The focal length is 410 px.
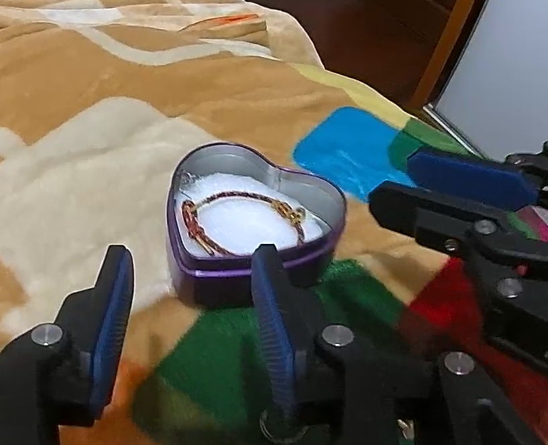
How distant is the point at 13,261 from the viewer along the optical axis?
19.5cm

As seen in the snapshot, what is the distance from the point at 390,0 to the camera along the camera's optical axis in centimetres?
179.6

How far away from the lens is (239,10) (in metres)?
0.544

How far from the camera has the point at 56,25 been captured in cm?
30.6

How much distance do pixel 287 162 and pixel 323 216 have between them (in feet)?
0.252

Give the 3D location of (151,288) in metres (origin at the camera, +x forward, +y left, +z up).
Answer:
(0.208, 0.063, -0.036)

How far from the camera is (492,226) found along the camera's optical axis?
120 millimetres

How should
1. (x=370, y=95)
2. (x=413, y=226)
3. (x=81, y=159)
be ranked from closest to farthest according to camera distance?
(x=413, y=226) → (x=81, y=159) → (x=370, y=95)

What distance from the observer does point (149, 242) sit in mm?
229

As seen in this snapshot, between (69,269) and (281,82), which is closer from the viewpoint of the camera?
(69,269)

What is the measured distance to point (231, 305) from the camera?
0.213 m

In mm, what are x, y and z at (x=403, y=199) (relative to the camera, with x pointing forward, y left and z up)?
(145, -47, 7)

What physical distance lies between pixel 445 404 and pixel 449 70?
130.2 cm

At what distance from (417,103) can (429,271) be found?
1.174 m

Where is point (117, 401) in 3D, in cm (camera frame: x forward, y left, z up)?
(16.8, 6.7, -8.5)

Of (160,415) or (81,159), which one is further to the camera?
(81,159)

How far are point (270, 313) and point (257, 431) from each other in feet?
0.369

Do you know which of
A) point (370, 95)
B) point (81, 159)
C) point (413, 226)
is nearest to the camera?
point (413, 226)

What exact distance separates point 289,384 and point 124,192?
20.4 cm

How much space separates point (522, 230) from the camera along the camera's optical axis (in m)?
0.306

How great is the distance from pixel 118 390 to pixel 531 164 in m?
0.205

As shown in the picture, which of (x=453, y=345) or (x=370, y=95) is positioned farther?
(x=370, y=95)

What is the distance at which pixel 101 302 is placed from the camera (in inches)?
3.78
